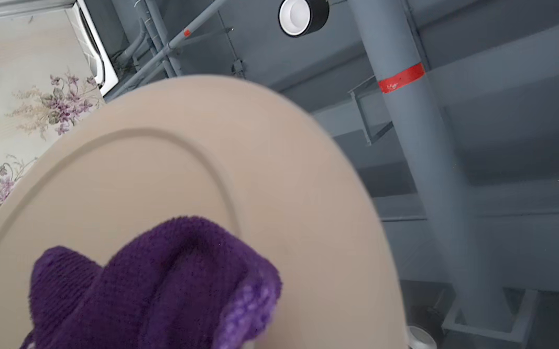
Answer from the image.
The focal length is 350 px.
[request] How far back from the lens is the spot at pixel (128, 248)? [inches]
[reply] 3.2in
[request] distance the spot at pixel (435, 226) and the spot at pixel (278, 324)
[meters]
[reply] 1.803m
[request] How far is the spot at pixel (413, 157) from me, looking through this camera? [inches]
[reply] 67.1in
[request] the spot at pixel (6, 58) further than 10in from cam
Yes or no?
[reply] Yes
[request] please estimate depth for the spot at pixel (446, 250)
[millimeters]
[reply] 1794mm
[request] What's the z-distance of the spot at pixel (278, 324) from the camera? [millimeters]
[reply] 115mm
